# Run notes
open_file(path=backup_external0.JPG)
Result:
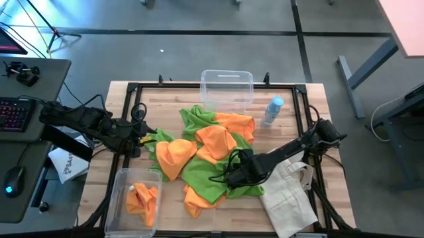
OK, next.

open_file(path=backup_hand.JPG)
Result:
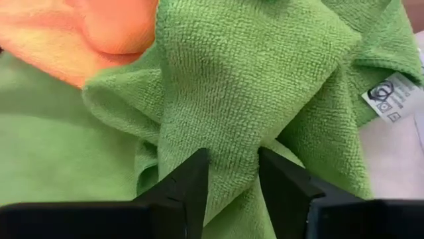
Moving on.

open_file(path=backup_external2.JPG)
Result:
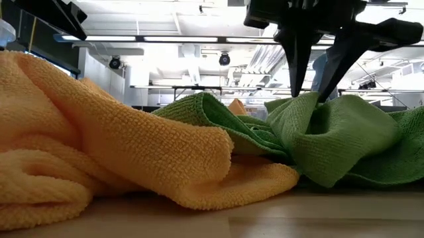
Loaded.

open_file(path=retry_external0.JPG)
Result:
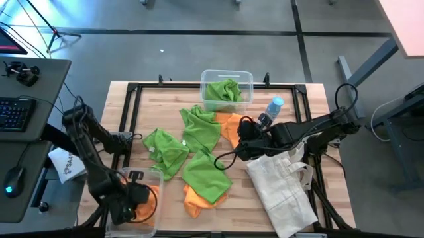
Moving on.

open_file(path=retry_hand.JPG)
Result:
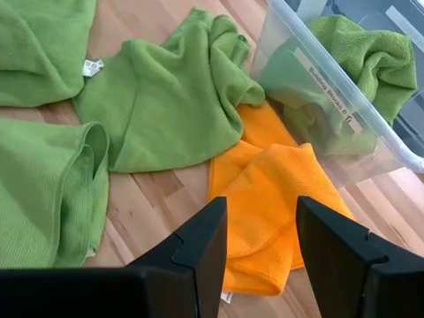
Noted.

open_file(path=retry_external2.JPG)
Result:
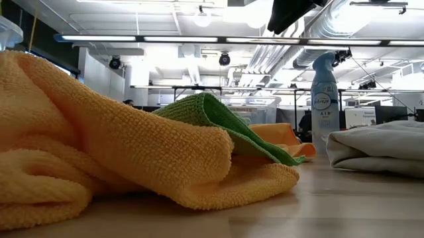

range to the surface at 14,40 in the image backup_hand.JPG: 14.8 centimetres
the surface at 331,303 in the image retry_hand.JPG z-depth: 7.4 centimetres
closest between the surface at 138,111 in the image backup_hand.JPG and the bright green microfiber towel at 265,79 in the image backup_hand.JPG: the bright green microfiber towel at 265,79 in the image backup_hand.JPG
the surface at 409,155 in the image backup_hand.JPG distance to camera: 13.4 centimetres
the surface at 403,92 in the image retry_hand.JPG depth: 34.9 centimetres
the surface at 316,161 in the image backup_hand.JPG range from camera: 13.2 centimetres
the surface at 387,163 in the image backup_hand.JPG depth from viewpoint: 13.8 centimetres
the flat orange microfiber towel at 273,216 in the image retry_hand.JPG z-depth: 32.6 centimetres
